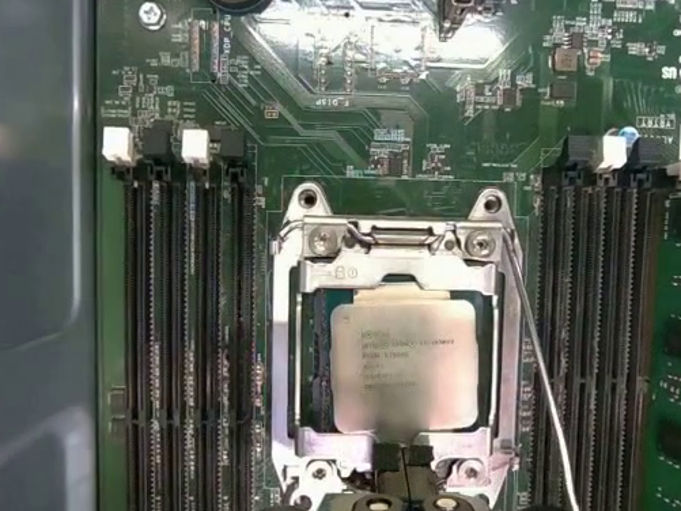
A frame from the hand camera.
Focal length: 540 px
point (360, 366) observed depth: 15.7 cm
point (417, 216) distance from viewpoint: 16.3 cm
estimated depth of point (46, 15): 14.1 cm
point (532, 326) depth (from camera): 16.3 cm
measured distance point (360, 366) to point (150, 421): 6.6 cm
camera-to-point (390, 287) distance: 15.7 cm
